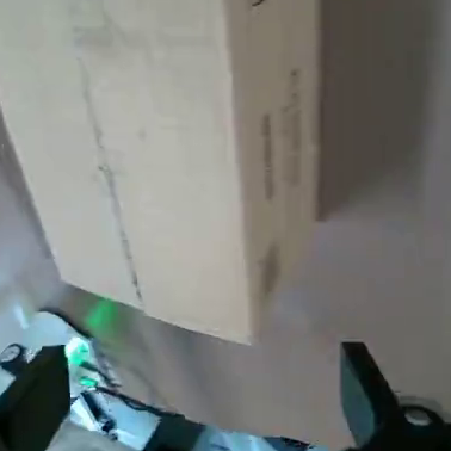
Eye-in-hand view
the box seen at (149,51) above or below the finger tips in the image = above
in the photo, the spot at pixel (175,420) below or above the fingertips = below
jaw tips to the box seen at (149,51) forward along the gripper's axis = 16.6 cm
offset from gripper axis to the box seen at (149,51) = left by 4.8 cm and up by 12.4 cm
